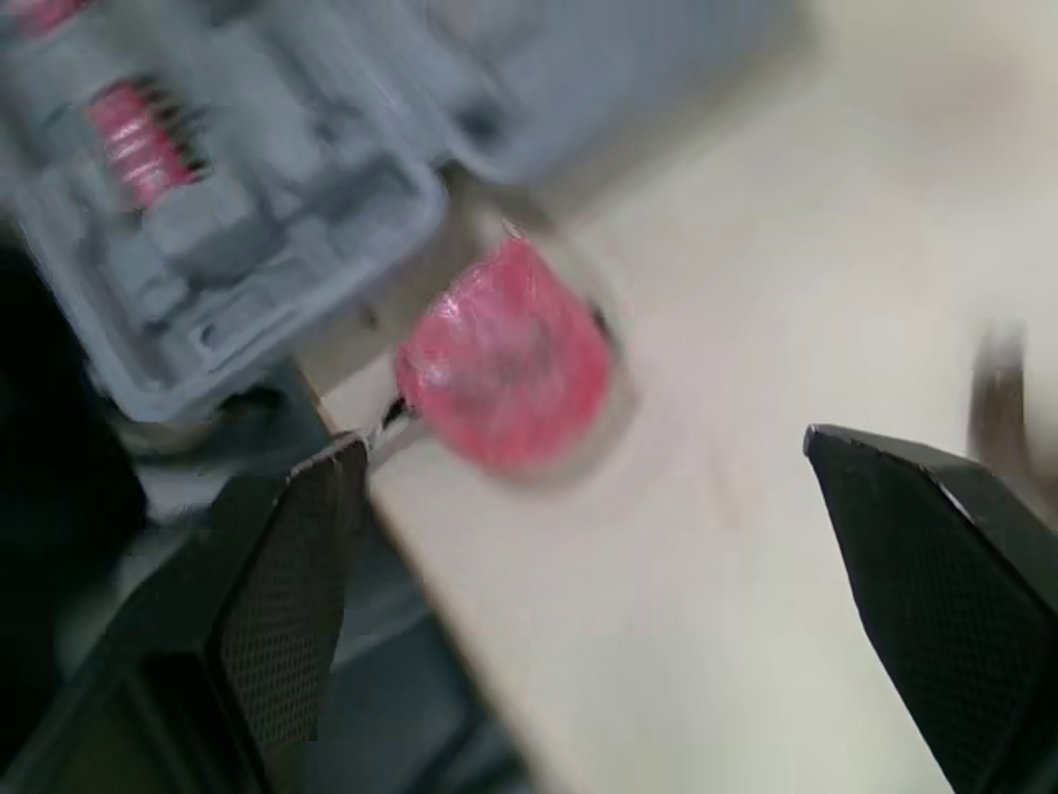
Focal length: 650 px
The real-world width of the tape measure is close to 0.060 meters.
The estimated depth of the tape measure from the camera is 0.189 meters.
